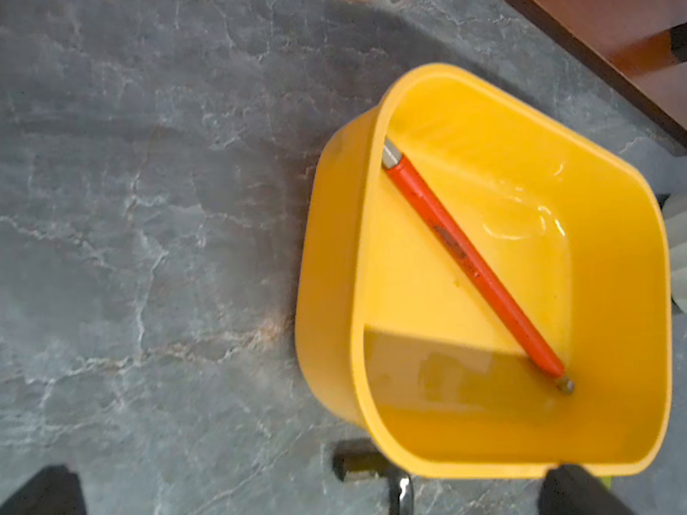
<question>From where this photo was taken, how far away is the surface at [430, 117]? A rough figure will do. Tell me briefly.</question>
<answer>From the lens, the surface at [430, 117] is about 0.27m away.</answer>
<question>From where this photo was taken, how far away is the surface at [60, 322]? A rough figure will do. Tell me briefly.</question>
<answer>From the lens, the surface at [60, 322] is about 0.19m away.</answer>
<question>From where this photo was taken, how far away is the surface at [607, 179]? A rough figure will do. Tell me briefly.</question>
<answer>From the lens, the surface at [607, 179] is about 0.32m away.</answer>
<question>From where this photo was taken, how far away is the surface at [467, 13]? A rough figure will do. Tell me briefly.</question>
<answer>From the lens, the surface at [467, 13] is about 0.34m away.</answer>
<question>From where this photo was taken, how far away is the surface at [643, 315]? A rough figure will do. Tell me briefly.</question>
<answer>From the lens, the surface at [643, 315] is about 0.34m away.</answer>
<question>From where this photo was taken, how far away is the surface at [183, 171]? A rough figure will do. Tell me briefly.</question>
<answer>From the lens, the surface at [183, 171] is about 0.22m away.</answer>
